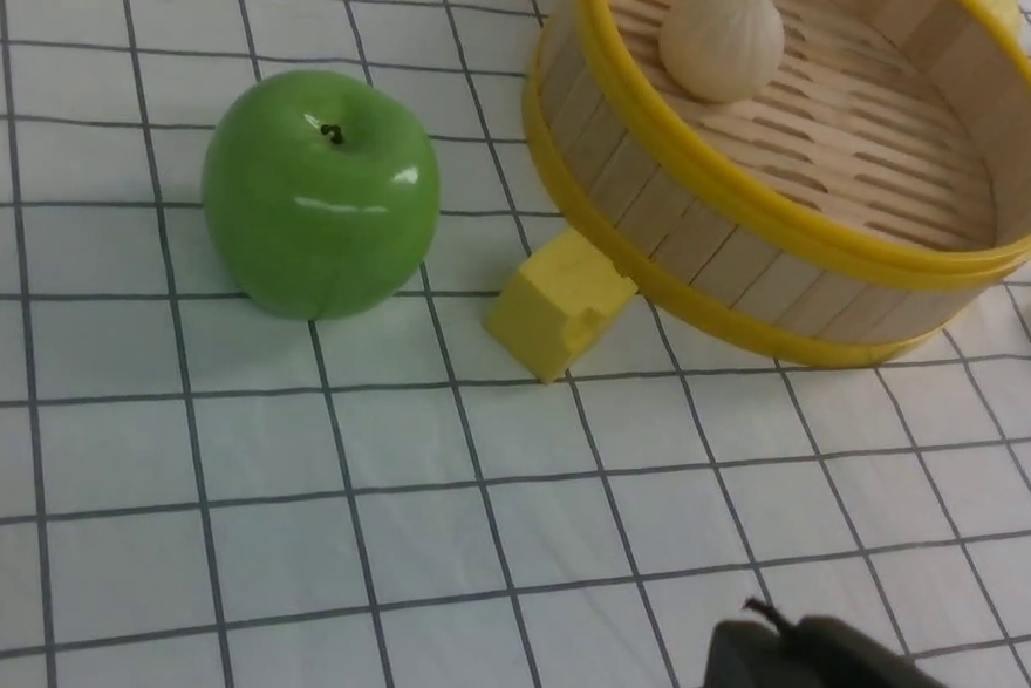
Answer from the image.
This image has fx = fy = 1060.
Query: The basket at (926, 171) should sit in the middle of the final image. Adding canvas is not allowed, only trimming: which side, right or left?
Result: left
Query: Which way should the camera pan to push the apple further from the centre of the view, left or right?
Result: right
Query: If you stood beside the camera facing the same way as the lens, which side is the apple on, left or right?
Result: left
